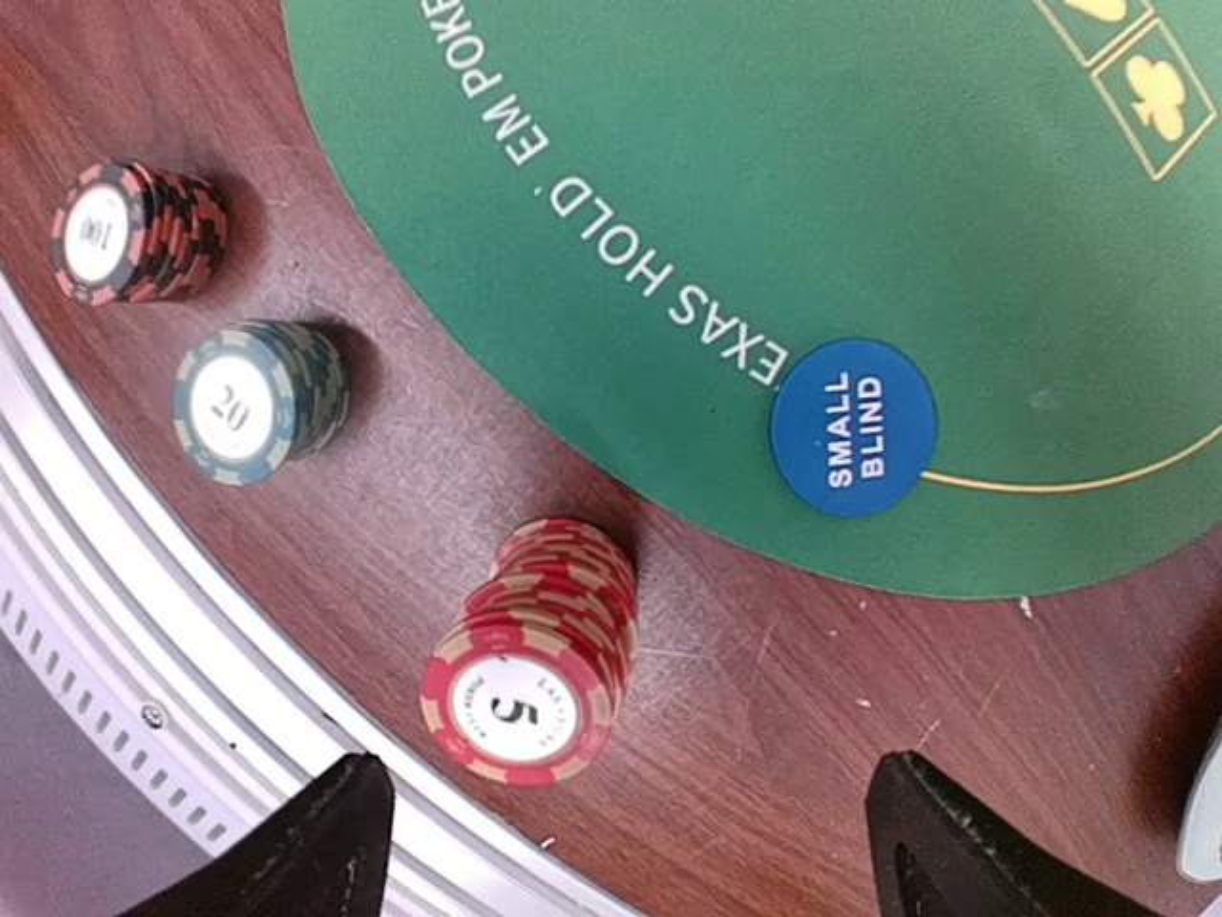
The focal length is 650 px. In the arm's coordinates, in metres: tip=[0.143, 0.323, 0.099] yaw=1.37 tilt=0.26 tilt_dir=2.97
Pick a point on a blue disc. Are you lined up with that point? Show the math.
Blue disc: at (854, 415)
Where the gripper would land: (631, 688)
Offset right in the image ~ 0.061 m
Offset up in the image ~ 0.051 m
Image right, in the arm's axes = (cos(yaw), sin(yaw)) = (cos(1.37), sin(1.37)) = (0.199, 0.980)
Image up, in the arm's axes = (-sin(yaw), cos(yaw)) = (-0.980, 0.199)
Move = offset right * image right + offset up * image up = 0.061 * (0.199, 0.980) + 0.051 * (-0.980, 0.199) = (-0.038, 0.070) m
Goal = tip + move = (0.143, 0.323) + (-0.038, 0.070) = (0.105, 0.393) m
Length of the move = sqrt((-0.038)**2 + 0.070**2) = 0.080 m
Lined up (within 0.02 m)? 0.080 >= 0.02, so no
